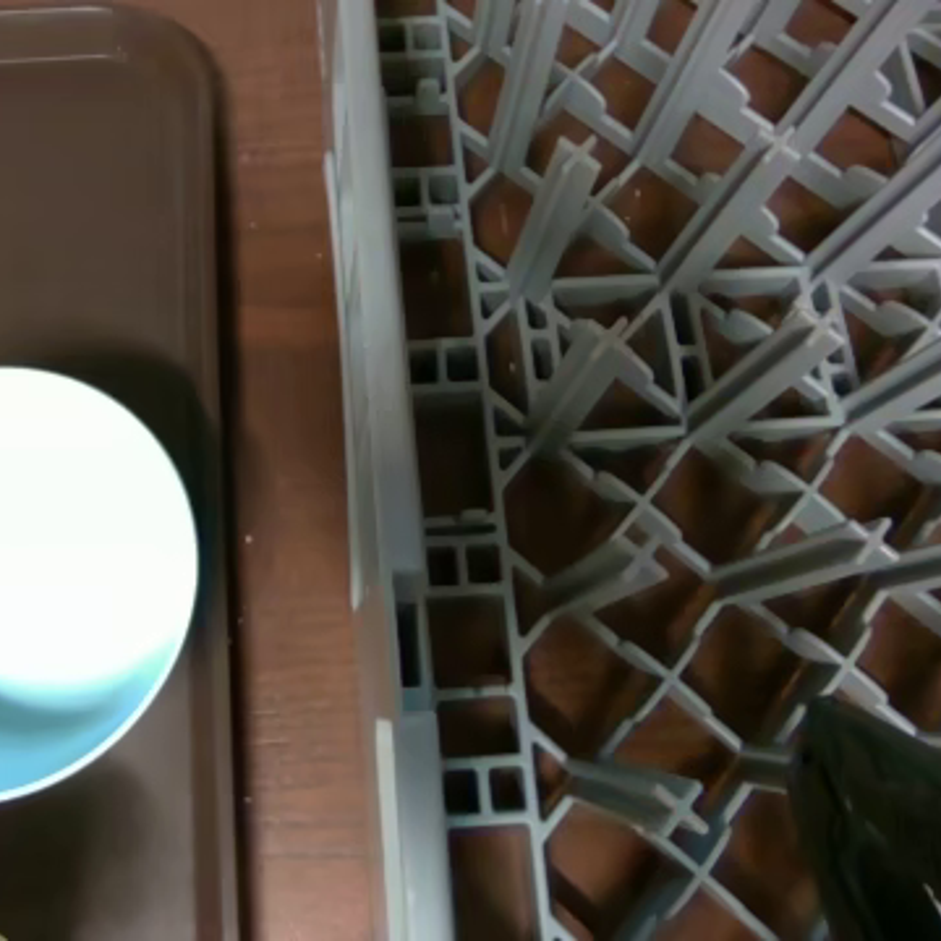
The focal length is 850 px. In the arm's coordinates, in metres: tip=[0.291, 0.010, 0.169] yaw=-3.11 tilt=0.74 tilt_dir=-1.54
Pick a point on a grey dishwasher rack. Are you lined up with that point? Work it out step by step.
Grey dishwasher rack: at (782, 341)
Spot straight below the gripper: (357, 755)
Offset right in the image ≈ 0.109 m
Offset up in the image ≈ 0.103 m
Image right, in the arm's axes = (cos(yaw), sin(yaw)) = (cos(-3.11), sin(-3.11)) = (-1.000, -0.032)
Image up, in the arm's axes = (-sin(yaw), cos(yaw)) = (0.032, -1.000)
Move = offset right * image right + offset up * image up = 0.109 * (-1.000, -0.032) + 0.103 * (0.032, -1.000) = (-0.106, -0.106) m
New position = tip + move = (0.291, 0.010) + (-0.106, -0.106) = (0.185, -0.096) m
Length of the move = sqrt((-0.106)^2 + (-0.106)^2) = 0.150 m
Lined up (within 0.02 m)? 0.150 >= 0.02, so no
